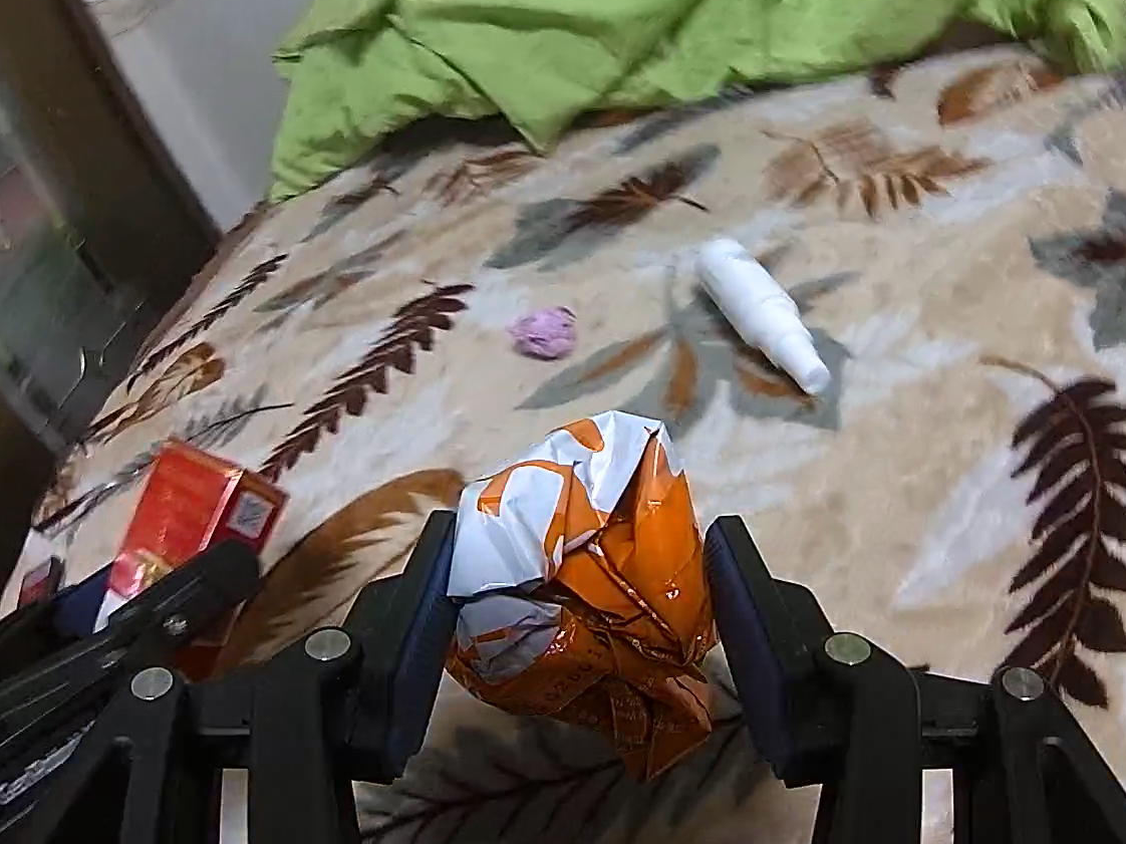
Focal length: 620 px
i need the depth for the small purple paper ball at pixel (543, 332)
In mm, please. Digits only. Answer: 327
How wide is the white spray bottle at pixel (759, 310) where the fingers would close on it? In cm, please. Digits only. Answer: 2.9
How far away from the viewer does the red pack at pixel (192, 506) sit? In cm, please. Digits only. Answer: 16.3
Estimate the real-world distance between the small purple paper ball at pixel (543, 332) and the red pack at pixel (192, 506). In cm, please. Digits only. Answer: 20.3
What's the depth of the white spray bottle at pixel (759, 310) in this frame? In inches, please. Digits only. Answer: 10.5
